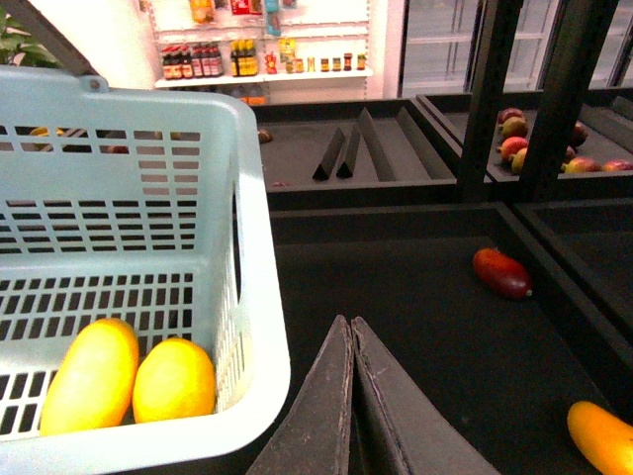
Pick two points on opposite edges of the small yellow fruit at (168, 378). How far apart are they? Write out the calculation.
True span ~ 5.8 cm
Edge pixels: (136, 382), (213, 373)
Apparent span = sqrt((213 - 136)**2 + (382 - 373)**2) = 78 px
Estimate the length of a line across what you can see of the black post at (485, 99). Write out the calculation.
True span ~ 5.2 cm
Edge pixels: (471, 97), (500, 102)
Apparent span = sqrt((500 - 471)**2 + (102 - 97)**2) = 29 px
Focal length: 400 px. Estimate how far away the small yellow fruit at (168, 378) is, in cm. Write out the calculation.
Depth = focal length * true span / apparent span = 400 * 5.8 / 78 = 29.7 cm
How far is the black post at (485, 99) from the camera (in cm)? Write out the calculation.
Depth = focal length * true span / apparent span = 400 * 5.2 / 29 = 71.7 cm
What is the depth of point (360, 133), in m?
1.380
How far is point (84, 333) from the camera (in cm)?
32.5
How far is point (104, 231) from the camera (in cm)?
39.9
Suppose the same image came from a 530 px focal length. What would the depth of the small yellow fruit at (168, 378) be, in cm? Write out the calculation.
Depth = focal length * true span / apparent span = 530 * 5.8 / 78 = 39.4 cm
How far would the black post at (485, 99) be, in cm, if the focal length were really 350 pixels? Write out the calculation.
Depth = focal length * true span / apparent span = 350 * 5.2 / 29 = 62.8 cm
